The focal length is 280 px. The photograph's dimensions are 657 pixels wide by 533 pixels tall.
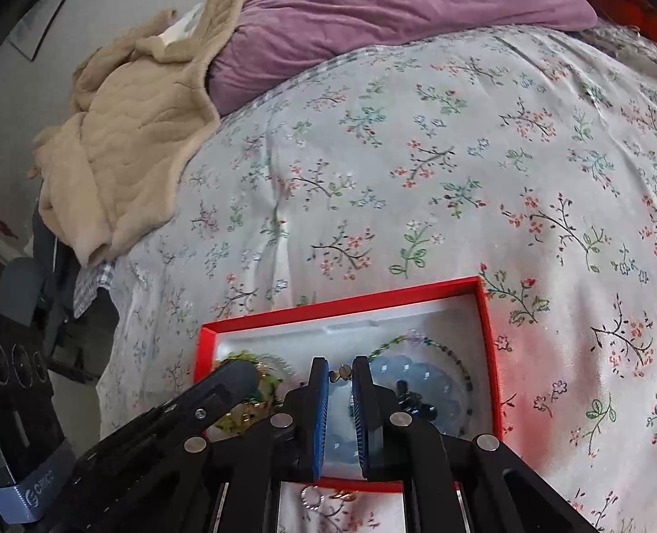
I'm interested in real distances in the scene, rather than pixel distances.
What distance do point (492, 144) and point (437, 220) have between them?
0.313 feet

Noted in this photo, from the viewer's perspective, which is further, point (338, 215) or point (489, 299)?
point (338, 215)

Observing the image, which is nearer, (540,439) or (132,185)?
(540,439)

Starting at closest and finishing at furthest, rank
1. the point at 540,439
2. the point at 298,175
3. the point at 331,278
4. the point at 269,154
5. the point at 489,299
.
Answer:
the point at 540,439, the point at 489,299, the point at 331,278, the point at 298,175, the point at 269,154

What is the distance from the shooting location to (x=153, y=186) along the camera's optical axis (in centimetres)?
42.2

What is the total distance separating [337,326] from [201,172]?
338mm

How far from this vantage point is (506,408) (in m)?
0.12

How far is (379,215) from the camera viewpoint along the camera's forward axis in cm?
22.1

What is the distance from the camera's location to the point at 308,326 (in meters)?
0.16

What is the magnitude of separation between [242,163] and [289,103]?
0.10m

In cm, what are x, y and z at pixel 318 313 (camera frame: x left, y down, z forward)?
(0.6, 2.5, 15.3)

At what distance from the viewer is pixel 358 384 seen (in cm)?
9.5

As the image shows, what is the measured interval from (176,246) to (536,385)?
1.419 feet

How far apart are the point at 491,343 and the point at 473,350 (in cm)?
1.7

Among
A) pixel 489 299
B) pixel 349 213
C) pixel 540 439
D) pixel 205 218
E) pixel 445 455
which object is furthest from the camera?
pixel 205 218

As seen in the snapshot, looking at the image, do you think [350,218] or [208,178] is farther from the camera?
[208,178]

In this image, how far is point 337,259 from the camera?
0.719 ft

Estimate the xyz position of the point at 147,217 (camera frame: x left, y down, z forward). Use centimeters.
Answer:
(29.2, -8.7, 38.7)

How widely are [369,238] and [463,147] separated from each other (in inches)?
4.68

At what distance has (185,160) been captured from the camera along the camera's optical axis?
15.99 inches

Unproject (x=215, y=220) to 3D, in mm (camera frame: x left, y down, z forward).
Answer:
(141, -60, 330)

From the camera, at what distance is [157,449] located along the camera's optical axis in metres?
0.07

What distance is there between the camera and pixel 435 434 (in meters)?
0.07
